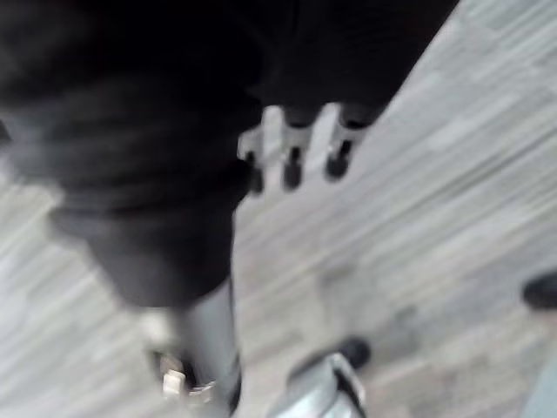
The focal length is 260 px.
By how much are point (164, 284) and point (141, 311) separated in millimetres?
13

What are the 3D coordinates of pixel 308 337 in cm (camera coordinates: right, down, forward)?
(8.0, 26.1, 58.5)

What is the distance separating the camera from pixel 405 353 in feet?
1.741

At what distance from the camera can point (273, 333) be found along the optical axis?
607 millimetres

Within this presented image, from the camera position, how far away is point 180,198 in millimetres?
55

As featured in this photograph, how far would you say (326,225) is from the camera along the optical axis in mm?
591

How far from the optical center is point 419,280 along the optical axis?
53.5 centimetres

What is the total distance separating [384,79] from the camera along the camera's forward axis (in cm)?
8.5

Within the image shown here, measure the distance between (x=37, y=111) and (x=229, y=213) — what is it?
0.131 feet

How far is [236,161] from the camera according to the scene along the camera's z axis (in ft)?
0.188

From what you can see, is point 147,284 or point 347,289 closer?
point 147,284

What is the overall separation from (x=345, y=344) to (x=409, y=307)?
0.498 feet

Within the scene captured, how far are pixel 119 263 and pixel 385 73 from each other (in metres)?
0.093

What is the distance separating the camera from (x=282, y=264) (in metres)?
0.612

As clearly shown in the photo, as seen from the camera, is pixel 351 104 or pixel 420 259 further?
pixel 420 259

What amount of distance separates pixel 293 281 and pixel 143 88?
0.588 m

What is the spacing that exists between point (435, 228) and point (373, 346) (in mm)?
274

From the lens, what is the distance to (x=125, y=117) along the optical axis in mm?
42

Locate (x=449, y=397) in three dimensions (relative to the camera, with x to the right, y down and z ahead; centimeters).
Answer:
(34.1, 34.3, 50.3)

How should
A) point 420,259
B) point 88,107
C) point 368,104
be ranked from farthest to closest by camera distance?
point 420,259
point 368,104
point 88,107

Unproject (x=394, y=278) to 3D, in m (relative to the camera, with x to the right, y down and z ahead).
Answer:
(0.255, 0.122, 0.548)

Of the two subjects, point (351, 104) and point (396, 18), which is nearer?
point (396, 18)

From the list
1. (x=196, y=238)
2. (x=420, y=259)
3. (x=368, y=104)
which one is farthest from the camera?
(x=420, y=259)
